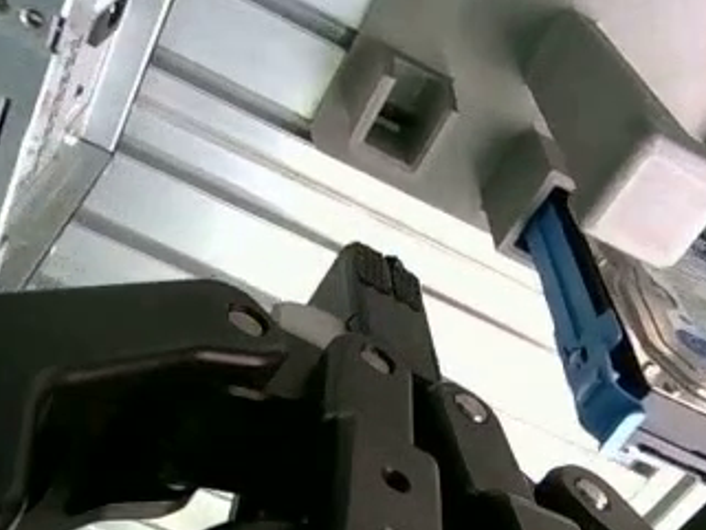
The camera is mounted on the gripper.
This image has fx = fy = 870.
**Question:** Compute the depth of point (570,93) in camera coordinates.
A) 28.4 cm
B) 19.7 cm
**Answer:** A

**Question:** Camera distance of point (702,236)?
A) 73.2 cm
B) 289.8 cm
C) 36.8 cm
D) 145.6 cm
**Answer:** C

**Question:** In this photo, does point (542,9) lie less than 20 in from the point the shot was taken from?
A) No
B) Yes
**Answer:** B

